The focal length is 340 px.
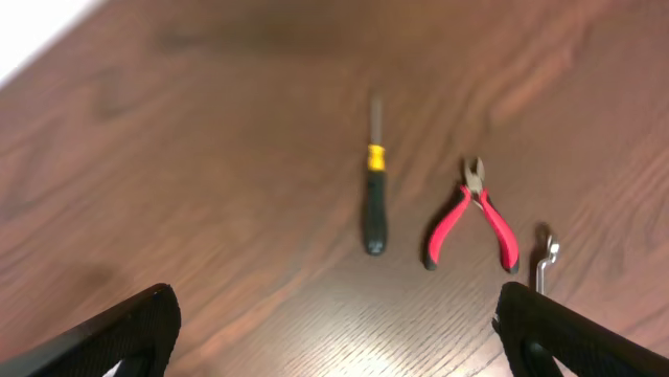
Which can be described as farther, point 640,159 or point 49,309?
point 49,309

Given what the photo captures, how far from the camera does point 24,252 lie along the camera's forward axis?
0.332 metres

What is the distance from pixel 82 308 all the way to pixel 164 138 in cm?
18.6

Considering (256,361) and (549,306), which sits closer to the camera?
(549,306)

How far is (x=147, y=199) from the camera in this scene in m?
0.327

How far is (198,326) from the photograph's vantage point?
325 mm

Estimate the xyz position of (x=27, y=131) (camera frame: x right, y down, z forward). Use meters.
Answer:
(-0.300, -0.055, 0.332)

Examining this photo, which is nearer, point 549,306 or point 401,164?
point 549,306

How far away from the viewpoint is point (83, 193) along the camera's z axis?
33.0 centimetres

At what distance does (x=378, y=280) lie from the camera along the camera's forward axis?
0.317 m

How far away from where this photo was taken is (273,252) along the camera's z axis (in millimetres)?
322

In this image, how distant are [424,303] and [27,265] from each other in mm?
389

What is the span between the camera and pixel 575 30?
0.310m

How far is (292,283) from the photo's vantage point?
1.054 ft

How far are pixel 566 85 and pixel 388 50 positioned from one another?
16.7 cm

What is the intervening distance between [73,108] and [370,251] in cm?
32.0

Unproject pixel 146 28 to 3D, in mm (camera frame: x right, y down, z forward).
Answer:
(-180, -154, 327)

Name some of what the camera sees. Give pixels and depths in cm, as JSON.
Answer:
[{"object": "screwdriver", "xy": [373, 204], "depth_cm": 30.6}]
